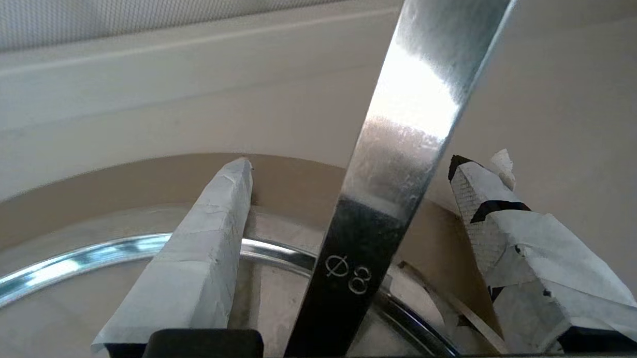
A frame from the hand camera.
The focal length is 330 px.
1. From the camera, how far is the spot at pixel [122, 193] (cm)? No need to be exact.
I'd say 12 cm.
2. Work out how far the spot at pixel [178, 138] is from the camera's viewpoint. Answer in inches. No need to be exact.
Its depth is about 6 in.
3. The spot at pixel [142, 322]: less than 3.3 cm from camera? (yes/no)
no
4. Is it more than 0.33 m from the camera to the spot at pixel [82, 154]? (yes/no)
no
